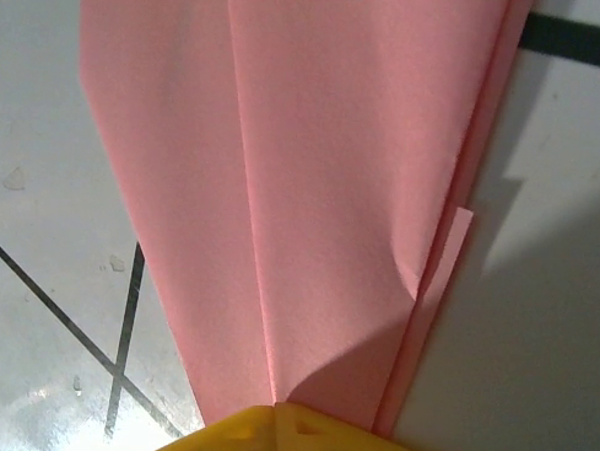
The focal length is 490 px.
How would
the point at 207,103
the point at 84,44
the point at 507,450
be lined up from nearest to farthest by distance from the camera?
the point at 507,450, the point at 207,103, the point at 84,44

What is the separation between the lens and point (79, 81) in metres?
0.118

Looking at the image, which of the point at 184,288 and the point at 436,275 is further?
the point at 184,288

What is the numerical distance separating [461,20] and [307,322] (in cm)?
4.9

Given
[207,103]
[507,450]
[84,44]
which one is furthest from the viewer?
[84,44]

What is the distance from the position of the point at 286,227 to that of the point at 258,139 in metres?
0.016

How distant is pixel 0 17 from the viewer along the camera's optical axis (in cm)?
13.8

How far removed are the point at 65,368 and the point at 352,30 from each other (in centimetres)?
12.9

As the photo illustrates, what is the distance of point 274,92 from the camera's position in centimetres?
7.9

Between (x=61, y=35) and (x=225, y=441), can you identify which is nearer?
(x=225, y=441)

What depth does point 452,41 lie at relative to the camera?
6.4 cm

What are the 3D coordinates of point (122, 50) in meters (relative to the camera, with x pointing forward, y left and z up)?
(0.105, 0.039, 0.038)

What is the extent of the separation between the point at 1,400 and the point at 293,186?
170 millimetres

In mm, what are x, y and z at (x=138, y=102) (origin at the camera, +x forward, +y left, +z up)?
(103, 35, 26)

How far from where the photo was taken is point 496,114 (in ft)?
0.210

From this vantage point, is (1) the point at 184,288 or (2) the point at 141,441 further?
(2) the point at 141,441

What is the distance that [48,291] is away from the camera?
0.143 meters

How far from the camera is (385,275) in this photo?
0.237 ft

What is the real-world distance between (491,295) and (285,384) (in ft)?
0.128

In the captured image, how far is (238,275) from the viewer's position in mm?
92

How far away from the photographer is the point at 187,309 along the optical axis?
0.338ft

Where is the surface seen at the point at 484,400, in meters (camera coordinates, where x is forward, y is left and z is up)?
(0.069, -0.026, -0.025)
